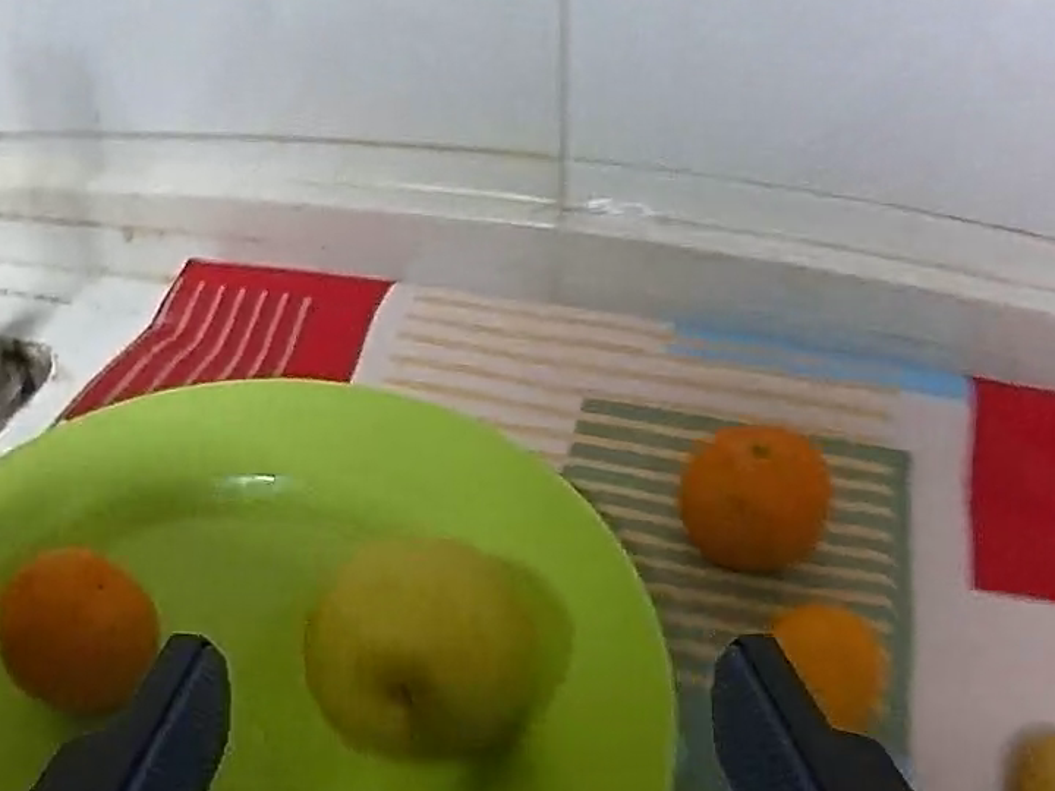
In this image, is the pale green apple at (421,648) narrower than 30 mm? No
